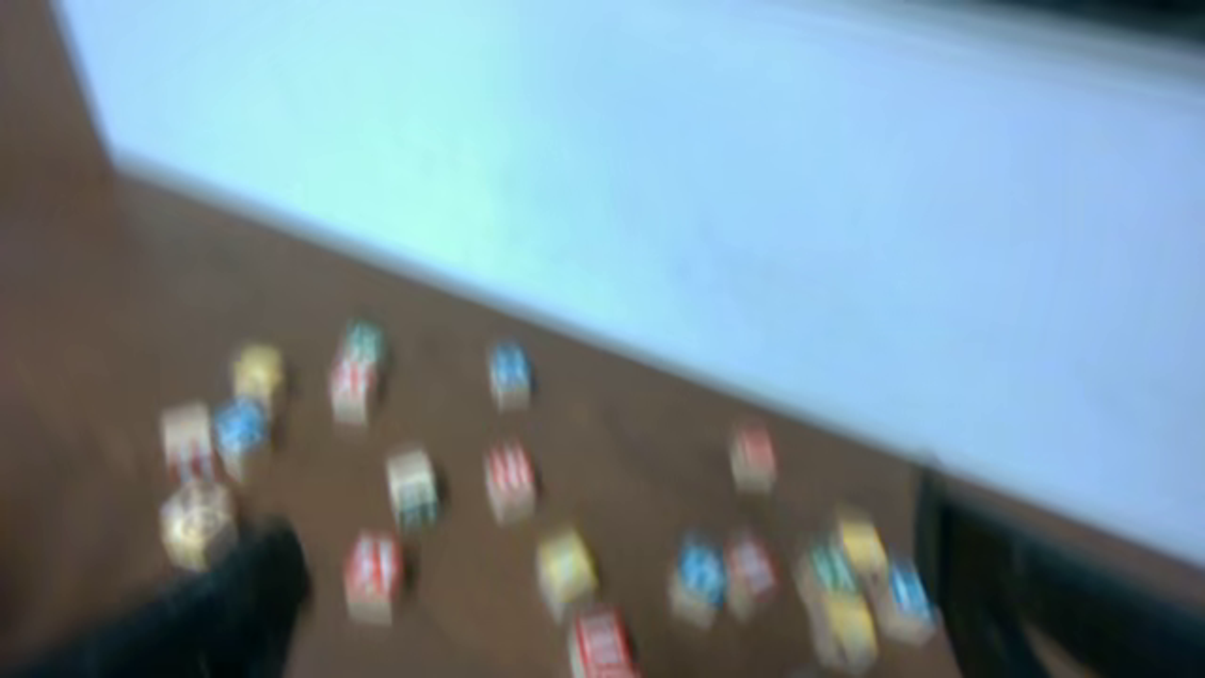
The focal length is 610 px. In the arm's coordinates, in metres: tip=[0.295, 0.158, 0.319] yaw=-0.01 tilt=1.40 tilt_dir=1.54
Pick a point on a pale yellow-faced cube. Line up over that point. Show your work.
Pale yellow-faced cube: pixel (562, 558)
Going straight down, the gripper lands: below the image
Offset right in the image ≈ 0.017 m
Offset up in the image ≈ 0.204 m
Image right, in the arm's axes = (cos(yaw), sin(yaw)) = (cos(-0.01), sin(-0.01)) = (1.000, -0.010)
Image up, in the arm's axes = (-sin(yaw), cos(yaw)) = (0.010, 1.000)
Move = offset right × image right + offset up × image up = 0.017 × (1.000, -0.010) + 0.204 × (0.010, 1.000) = (0.019, 0.204) m
New position = tip + move = (0.295, 0.158) + (0.019, 0.204) = (0.314, 0.362) m
Length of the move = √(0.019² + 0.204²) = 0.205 m
Lined up already (within 0.02 m)? 0.205 ≥ 0.02, so no
